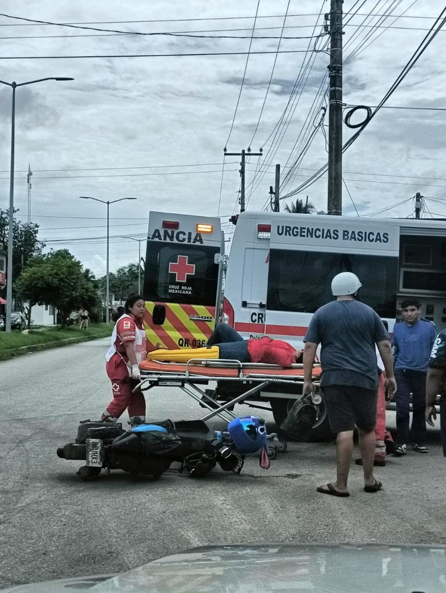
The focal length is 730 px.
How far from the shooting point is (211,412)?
8.17 metres

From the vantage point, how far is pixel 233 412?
36.5ft

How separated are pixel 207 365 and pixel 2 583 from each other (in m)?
3.97

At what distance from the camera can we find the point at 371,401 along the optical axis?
6093 millimetres

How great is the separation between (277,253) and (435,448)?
3004mm

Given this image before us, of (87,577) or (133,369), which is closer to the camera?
(87,577)

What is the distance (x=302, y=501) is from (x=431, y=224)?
13.5 feet

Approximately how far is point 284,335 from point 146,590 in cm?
694

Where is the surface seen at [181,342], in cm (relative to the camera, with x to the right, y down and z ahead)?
(-62, 69, 1109)

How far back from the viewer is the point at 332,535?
4.83 m

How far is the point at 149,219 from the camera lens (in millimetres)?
10770

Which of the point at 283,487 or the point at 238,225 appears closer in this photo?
the point at 283,487

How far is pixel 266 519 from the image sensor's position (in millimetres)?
5264

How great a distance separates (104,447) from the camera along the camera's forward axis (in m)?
6.30

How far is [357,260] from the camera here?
9261 millimetres

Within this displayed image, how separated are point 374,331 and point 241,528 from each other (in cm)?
209

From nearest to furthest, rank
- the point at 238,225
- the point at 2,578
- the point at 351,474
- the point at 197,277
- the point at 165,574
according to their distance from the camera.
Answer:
the point at 165,574 < the point at 2,578 < the point at 351,474 < the point at 238,225 < the point at 197,277

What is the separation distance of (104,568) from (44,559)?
1.38ft

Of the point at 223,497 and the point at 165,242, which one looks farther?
the point at 165,242

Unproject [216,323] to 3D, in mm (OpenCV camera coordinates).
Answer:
(-99, 414, 11422)

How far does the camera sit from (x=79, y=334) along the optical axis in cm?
4236

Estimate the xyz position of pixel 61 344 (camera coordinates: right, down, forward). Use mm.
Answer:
(-7273, 2170, 32957)

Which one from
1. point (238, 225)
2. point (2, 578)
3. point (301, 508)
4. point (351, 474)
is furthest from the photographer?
point (238, 225)
